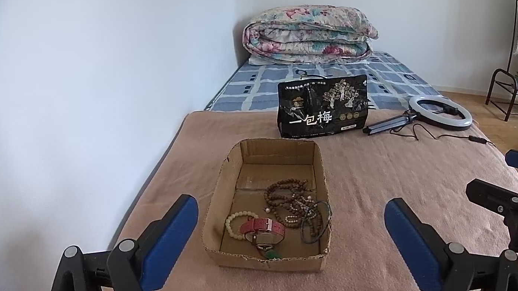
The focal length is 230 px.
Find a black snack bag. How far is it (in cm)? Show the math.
Pixel: (323, 113)
Edge pixels: (320, 77), (323, 135)
Span in the image = √((323 - 320)² + (135 - 77)²) = 58 px
Actual span ≈ 14.9 cm
Depth = focal length × actual span / span in the image = 230 × 14.9 / 58 = 59.1 cm
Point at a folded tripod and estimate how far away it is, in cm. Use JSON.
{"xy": [436, 116], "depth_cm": 61.0}
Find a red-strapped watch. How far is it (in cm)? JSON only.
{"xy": [264, 228], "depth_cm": 28.6}
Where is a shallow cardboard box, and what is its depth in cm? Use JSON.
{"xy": [221, 181], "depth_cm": 37.8}
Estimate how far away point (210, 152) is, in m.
0.533
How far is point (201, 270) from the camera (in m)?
0.284
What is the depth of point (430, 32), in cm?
148.6
